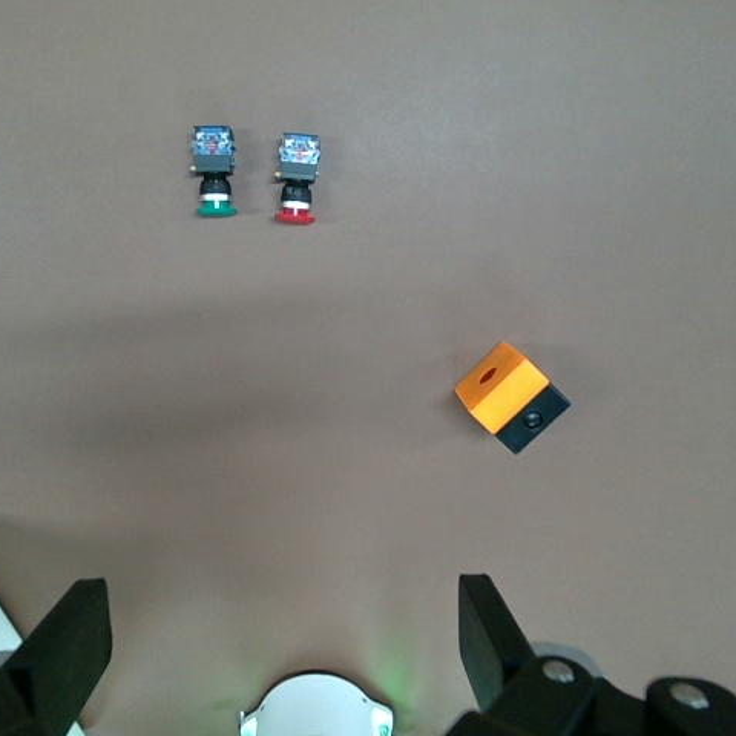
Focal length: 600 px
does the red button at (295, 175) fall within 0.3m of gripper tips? No.
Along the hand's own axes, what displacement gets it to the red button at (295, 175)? Left 0.012m, up 0.193m, forward 0.403m.
